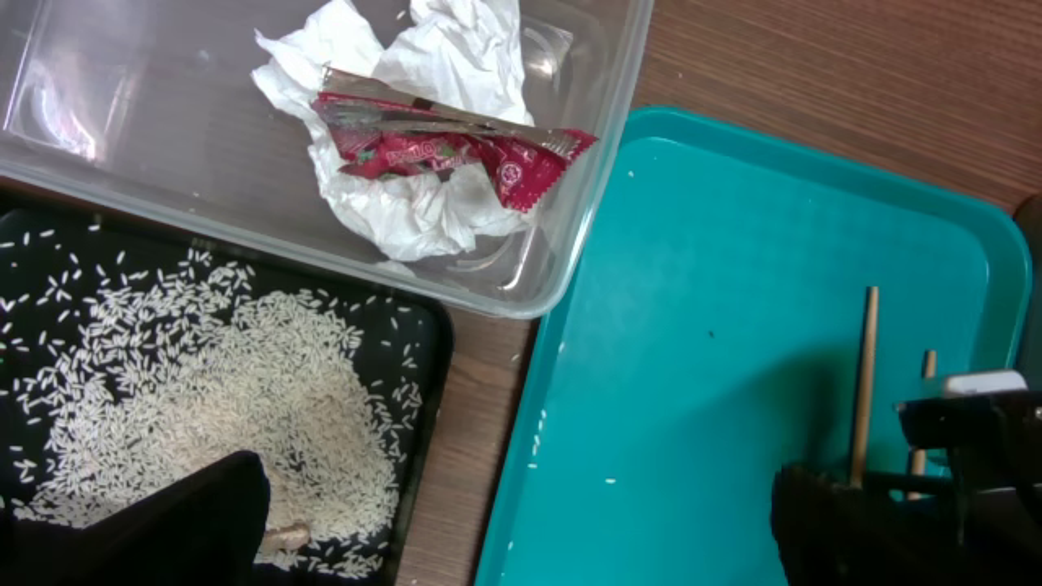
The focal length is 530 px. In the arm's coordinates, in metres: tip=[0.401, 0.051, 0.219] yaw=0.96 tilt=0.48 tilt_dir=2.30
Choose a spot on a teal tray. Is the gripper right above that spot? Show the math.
Teal tray: pixel (689, 389)
Spot straight below the gripper: (476, 355)
Offset right in the picture ≈ 0.131 m
Offset up in the picture ≈ -0.022 m
Picture right, in the arm's axes = (cos(yaw), sin(yaw)) = (cos(0.96), sin(0.96)) = (0.574, 0.819)
Picture up, in the arm's axes = (-sin(yaw), cos(yaw)) = (-0.819, 0.574)
Move = offset right × picture right + offset up × picture up = 0.131 × (0.574, 0.819) + (-0.022) × (-0.819, 0.574) = (0.093, 0.095) m
Goal = tip + move = (0.401, 0.051) + (0.093, 0.095) = (0.494, 0.146) m
Length of the move = √(0.093² + 0.095²) = 0.133 m
Lined up (within 0.02 m)? 0.133 ≥ 0.02, so no
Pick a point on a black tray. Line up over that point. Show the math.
Black tray: pixel (153, 244)
Spot straight below the gripper: (476, 355)
Offset right in the picture ≈ -0.182 m
Offset up in the picture ≈ 0.062 m
Picture right, in the arm's axes = (cos(yaw), sin(yaw)) = (cos(0.96), sin(0.96)) = (0.574, 0.819)
Picture up, in the arm's axes = (-sin(yaw), cos(yaw)) = (-0.819, 0.574)
Move = offset right × picture right + offset up × picture up = -0.182 × (0.574, 0.819) + 0.062 × (-0.819, 0.574) = (-0.155, -0.113) m
Goal = tip + move = (0.401, 0.051) + (-0.155, -0.113) = (0.246, -0.062) m
Length of the move = √((-0.155)² + (-0.113)²) = 0.192 m
Already lined up (within 0.02 m)? 0.192 ≥ 0.02, so no
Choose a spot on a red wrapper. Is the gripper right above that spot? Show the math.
Red wrapper: pixel (399, 139)
Spot straight below the gripper: (476, 355)
Offset right in the picture ≈ -0.041 m
Offset up in the picture ≈ 0.111 m
Picture right, in the arm's axes = (cos(yaw), sin(yaw)) = (cos(0.96), sin(0.96)) = (0.574, 0.819)
Picture up, in the arm's axes = (-sin(yaw), cos(yaw)) = (-0.819, 0.574)
Move = offset right × picture right + offset up × picture up = -0.041 × (0.574, 0.819) + 0.111 × (-0.819, 0.574) = (-0.114, 0.030) m
Goal = tip + move = (0.401, 0.051) + (-0.114, 0.030) = (0.287, 0.081) m
Length of the move = √((-0.114)² + 0.030²) = 0.118 m
Lined up (within 0.02 m)? 0.118 ≥ 0.02, so no
